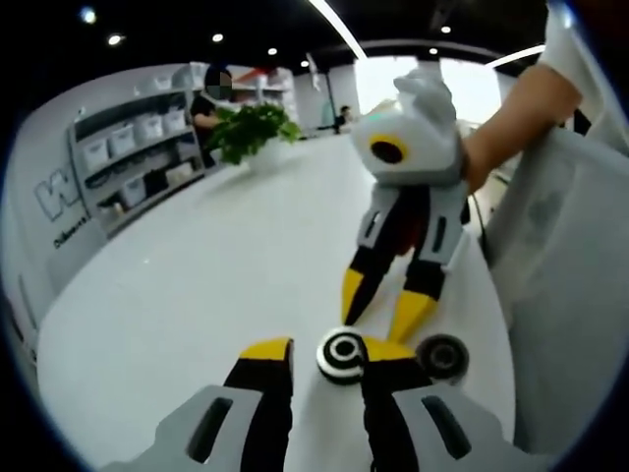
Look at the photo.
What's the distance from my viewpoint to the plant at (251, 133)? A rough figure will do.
That's 62 centimeters.

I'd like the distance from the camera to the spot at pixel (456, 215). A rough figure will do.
I'd estimate 12 centimeters.

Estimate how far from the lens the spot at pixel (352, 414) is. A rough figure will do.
Approximately 10 centimeters.

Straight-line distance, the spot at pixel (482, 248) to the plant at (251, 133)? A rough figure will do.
Estimated: 71 centimeters.

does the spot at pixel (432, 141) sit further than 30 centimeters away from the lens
no

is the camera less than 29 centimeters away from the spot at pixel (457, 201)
yes

